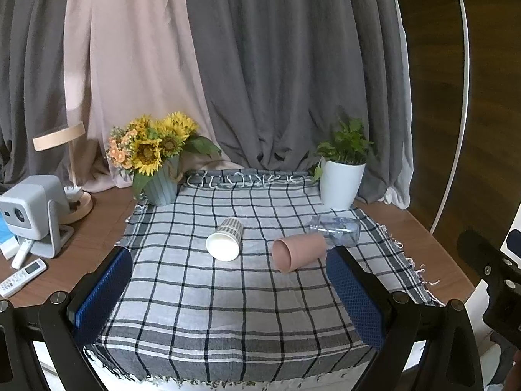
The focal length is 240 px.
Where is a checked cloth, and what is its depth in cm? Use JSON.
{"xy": [231, 304], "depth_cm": 39.2}
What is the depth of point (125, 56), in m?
0.619
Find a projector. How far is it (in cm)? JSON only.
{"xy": [32, 211], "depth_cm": 39.7}
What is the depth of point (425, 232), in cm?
52.3
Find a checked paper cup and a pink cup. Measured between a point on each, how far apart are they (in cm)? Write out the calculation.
Checked paper cup: pixel (224, 239), depth ≈ 48.0 cm
Pink cup: pixel (298, 251), depth ≈ 43.6 cm
Difference in the image plane ≈ 14.7 cm
Depth difference = 48.0 - 43.6 = 4.4 cm
Distance = sqrt(difference in the image plane^2 + depth difference^2) = sqrt(14.7^2 + 4.4^2) = 15.3 cm
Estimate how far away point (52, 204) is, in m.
0.464
